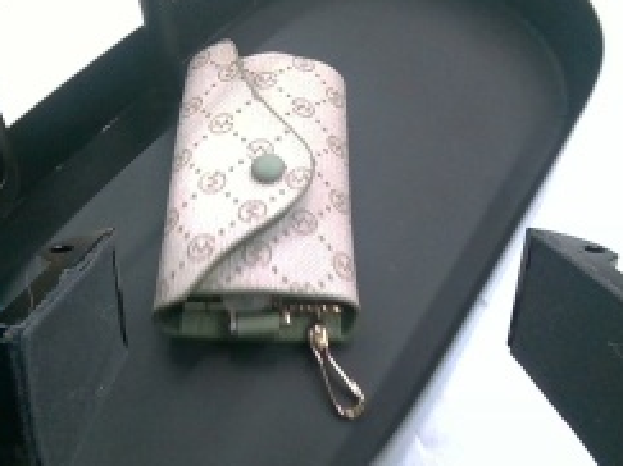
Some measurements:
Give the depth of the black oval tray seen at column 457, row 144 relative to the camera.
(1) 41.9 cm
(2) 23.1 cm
2
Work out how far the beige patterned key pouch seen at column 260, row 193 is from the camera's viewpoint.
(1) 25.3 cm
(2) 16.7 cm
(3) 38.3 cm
2
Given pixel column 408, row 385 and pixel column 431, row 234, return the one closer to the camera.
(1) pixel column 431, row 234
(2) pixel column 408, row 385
2
